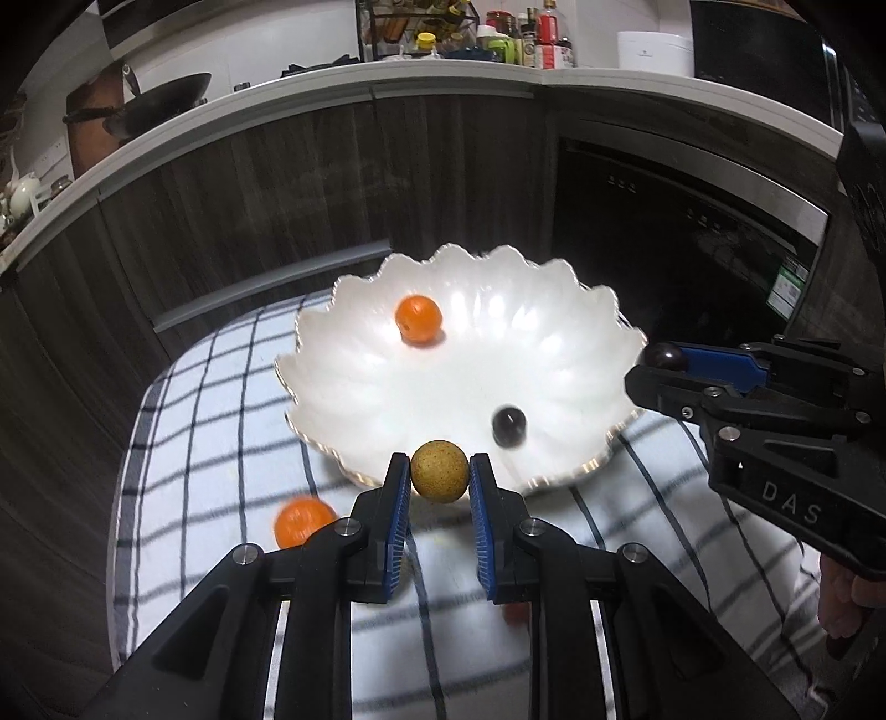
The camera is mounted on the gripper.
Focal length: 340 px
(1) Were the photo printed and hung upside down on a wall, which of the yellow fruit at [438, 466] or the orange at [420, 318] would be seen nearer the floor?
Solution: the orange
(2) Is the sign of range_to(the dark round fruit at [509, 421]) minus range_to(the yellow fruit at [438, 466]) positive or negative?
Solution: positive
(3) Which of the yellow fruit at [438, 466] or the orange at [420, 318] would throw a shadow covering more area if both stood equally far from a single light?
Solution: the orange
